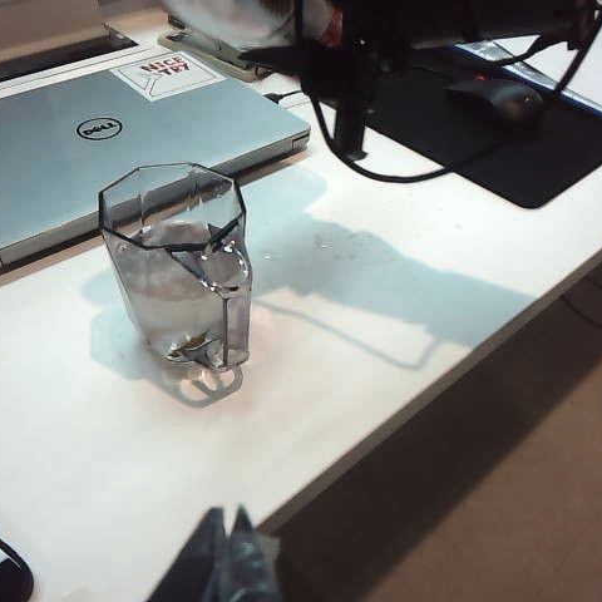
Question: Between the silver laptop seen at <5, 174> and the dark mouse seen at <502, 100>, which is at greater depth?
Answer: The dark mouse

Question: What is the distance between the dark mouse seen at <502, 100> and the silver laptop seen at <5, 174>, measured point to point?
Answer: 46.3 cm

